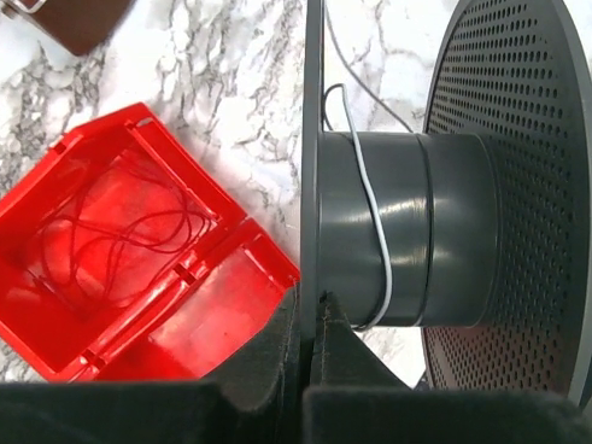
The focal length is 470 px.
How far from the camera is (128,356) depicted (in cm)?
40.2

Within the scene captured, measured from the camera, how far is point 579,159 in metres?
0.11

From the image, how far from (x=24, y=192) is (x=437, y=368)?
11.43 inches

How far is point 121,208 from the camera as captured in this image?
409 mm

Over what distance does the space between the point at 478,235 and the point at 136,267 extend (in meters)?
0.32

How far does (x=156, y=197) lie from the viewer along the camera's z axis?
40.8 cm

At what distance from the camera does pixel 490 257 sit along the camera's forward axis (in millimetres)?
155

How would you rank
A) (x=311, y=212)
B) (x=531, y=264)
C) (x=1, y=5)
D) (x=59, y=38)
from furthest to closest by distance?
(x=1, y=5), (x=59, y=38), (x=531, y=264), (x=311, y=212)

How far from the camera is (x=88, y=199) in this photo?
0.41 m

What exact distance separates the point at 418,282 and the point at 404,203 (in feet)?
0.09

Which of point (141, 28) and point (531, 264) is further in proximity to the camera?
point (141, 28)

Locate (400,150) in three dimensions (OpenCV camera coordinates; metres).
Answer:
(0.038, -0.026, 0.168)

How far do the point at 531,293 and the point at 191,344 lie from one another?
34.1cm

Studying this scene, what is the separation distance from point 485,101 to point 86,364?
0.31m

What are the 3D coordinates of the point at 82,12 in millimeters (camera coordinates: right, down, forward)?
(-156, -153, 364)

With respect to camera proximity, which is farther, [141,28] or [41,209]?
[141,28]

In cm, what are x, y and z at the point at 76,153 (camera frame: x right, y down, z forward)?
(-15.2, -4.7, 34.3)

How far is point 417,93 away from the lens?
0.41 meters

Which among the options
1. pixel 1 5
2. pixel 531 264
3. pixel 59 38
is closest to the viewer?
pixel 531 264

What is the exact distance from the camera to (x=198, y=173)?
0.38 meters

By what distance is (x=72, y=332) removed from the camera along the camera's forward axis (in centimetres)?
38.7

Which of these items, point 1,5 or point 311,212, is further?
point 1,5

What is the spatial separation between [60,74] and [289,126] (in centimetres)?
19.0
